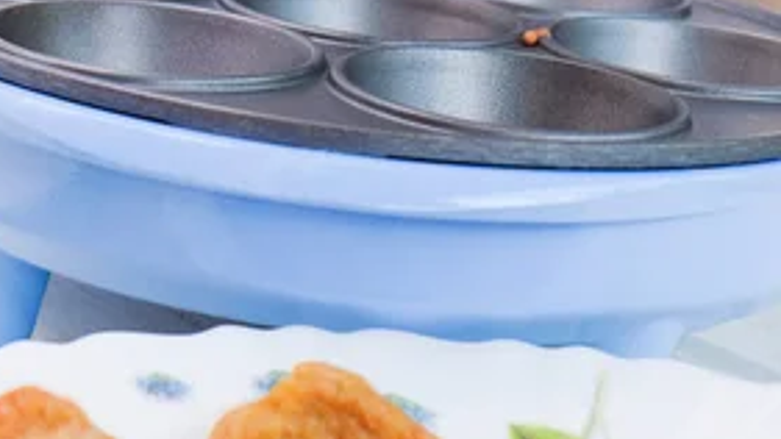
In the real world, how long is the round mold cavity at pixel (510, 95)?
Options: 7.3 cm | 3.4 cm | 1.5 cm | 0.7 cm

7.3 cm

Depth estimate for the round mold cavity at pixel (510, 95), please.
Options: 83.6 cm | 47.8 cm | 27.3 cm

47.8 cm

